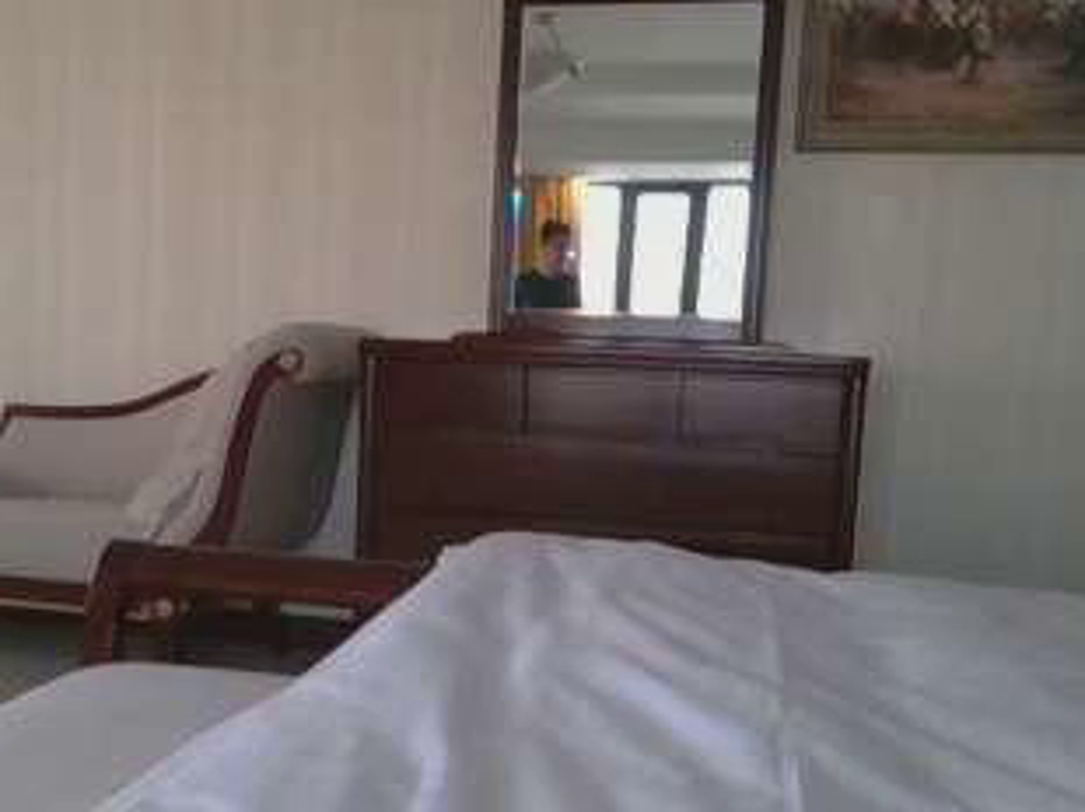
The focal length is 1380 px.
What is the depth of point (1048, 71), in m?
3.230
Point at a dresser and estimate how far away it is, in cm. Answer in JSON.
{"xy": [698, 446], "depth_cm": 309.5}
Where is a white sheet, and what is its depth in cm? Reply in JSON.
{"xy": [544, 778], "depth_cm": 80.9}
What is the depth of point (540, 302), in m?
3.558
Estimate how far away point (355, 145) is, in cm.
365.2
